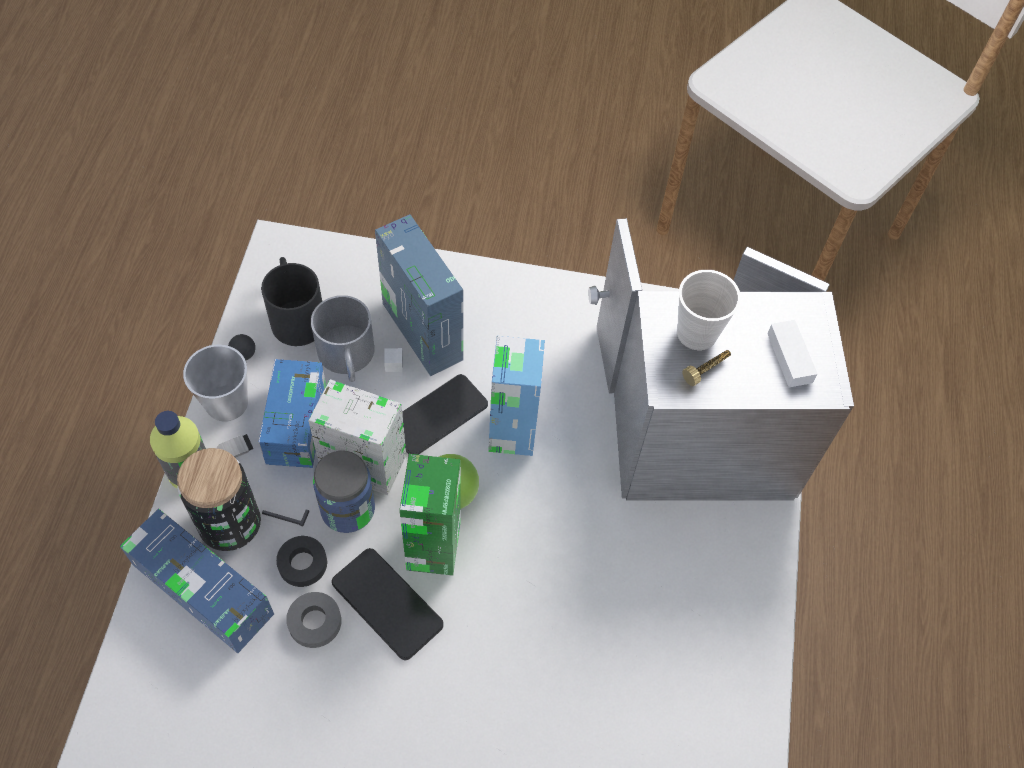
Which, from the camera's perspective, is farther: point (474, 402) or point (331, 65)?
point (331, 65)

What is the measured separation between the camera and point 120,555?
2169mm

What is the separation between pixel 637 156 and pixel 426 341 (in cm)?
127.3

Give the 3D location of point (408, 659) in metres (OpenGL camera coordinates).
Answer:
(-0.134, -0.358, -1.478)

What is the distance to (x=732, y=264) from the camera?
2571 mm

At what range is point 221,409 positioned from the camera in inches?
63.01

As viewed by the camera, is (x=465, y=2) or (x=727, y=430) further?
(x=465, y=2)

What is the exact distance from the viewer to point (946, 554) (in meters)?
2.235

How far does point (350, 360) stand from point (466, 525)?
0.288 m

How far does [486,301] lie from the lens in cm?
176.8

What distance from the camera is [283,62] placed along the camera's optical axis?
2832 mm

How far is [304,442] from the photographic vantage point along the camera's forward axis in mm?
1555

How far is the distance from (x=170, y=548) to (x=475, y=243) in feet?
4.184

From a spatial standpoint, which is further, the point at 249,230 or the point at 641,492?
the point at 249,230

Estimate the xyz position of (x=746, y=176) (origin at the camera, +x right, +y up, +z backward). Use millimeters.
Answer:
(557, 493, -2703)

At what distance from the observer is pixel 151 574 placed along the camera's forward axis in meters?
1.467

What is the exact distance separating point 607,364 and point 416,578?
422mm

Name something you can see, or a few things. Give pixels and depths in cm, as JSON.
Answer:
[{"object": "cup", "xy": [706, 303], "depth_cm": 141.9}]
